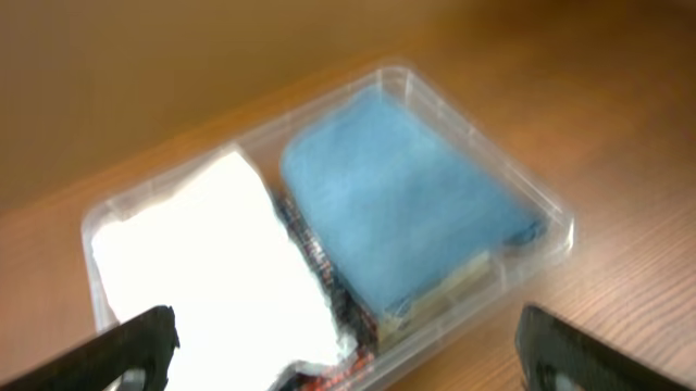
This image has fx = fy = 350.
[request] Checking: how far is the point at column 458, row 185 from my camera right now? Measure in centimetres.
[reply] I'd estimate 32.5cm.
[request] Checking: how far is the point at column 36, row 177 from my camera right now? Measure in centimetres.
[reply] I'd estimate 50.3cm.
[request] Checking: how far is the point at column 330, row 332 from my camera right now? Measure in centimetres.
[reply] I'd estimate 28.1cm.
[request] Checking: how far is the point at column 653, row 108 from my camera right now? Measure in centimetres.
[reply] I'd estimate 52.4cm.
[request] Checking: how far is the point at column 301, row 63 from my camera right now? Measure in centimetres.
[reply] I'd estimate 59.4cm.
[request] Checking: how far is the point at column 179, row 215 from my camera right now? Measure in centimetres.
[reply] I'd estimate 35.1cm.
